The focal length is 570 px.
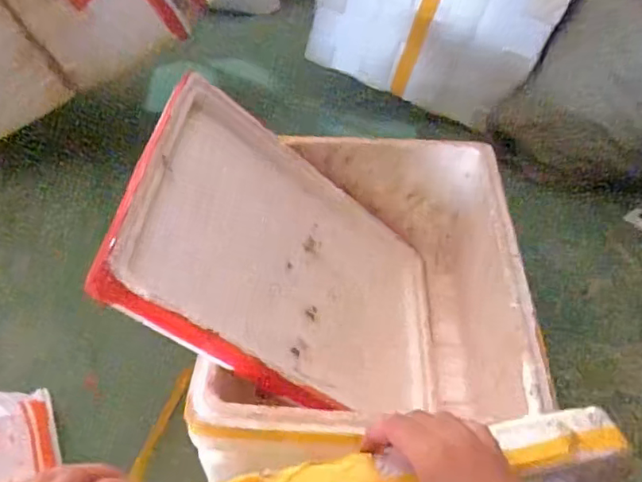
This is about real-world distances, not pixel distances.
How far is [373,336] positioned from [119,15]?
0.897m

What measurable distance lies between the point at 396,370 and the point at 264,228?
12.37 inches

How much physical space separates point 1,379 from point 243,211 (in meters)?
0.710

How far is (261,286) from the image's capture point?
81.6cm

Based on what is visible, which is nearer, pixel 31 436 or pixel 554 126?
pixel 31 436

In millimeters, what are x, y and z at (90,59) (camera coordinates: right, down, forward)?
(-505, -399, 1262)

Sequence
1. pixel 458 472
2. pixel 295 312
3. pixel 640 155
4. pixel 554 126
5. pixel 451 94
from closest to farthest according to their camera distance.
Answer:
pixel 458 472, pixel 295 312, pixel 640 155, pixel 554 126, pixel 451 94

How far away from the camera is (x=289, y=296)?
844 mm

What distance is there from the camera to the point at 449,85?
55.26 inches

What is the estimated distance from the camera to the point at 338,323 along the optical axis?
0.894m

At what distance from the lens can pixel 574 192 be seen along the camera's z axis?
1.239m

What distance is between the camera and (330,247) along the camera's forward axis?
3.195 feet

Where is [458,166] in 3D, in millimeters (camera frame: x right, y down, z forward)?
(244, -132, 1022)

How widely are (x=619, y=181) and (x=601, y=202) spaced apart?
54 mm

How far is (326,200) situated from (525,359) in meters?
0.451

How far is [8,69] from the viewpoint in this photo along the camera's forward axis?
1274mm

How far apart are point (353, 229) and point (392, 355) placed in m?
0.237

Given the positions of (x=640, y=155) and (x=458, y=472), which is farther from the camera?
(x=640, y=155)

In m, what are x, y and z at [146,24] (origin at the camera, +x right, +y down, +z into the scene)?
(-0.406, -0.504, 1.338)

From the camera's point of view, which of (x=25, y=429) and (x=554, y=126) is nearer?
(x=25, y=429)

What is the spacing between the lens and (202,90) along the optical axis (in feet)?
2.925

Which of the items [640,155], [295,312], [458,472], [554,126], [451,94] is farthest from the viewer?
[451,94]

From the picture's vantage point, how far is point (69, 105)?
4.352ft
